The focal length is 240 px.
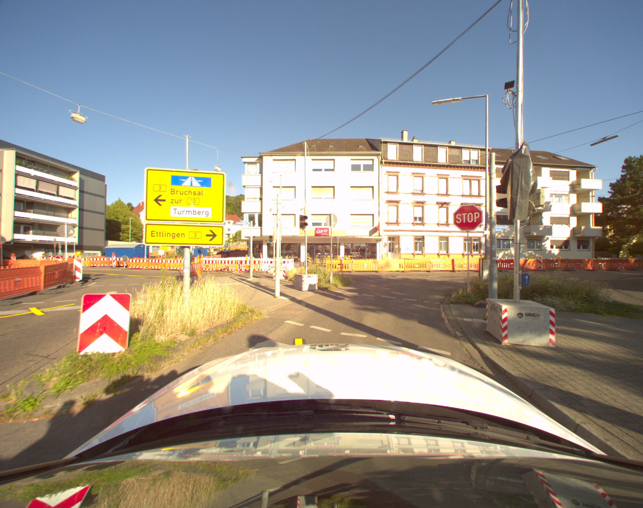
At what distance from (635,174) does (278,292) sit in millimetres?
49745

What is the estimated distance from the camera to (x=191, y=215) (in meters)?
5.57

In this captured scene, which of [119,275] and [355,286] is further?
[119,275]

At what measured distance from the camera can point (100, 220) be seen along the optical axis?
39.7 meters

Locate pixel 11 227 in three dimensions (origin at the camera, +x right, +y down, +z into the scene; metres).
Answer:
(-36.78, -2.87, 28.10)

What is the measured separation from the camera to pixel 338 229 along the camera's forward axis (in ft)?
84.6

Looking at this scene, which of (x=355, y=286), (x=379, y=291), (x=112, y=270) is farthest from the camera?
(x=112, y=270)

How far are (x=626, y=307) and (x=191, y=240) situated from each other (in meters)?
10.9

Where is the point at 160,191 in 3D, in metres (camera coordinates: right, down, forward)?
(-3.76, -1.38, 5.47)

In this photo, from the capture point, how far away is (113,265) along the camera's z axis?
24072mm

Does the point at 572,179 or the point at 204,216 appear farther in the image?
the point at 572,179

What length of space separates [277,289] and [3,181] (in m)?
41.7

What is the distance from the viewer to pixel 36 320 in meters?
5.52

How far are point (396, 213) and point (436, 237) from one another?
524 cm

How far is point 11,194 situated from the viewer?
28.2 metres

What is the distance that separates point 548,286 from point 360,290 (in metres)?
5.83

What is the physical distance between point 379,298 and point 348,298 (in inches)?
41.2

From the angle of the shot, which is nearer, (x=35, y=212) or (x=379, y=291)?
(x=379, y=291)

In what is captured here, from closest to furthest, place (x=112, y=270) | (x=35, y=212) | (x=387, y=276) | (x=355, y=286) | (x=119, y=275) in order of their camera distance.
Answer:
(x=355, y=286) → (x=387, y=276) → (x=119, y=275) → (x=112, y=270) → (x=35, y=212)

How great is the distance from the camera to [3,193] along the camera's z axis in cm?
2822

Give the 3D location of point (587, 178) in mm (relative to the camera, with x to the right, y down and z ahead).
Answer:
(32241, -9045, 29677)

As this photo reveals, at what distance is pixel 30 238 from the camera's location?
97.5 feet

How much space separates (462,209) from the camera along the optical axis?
8276mm
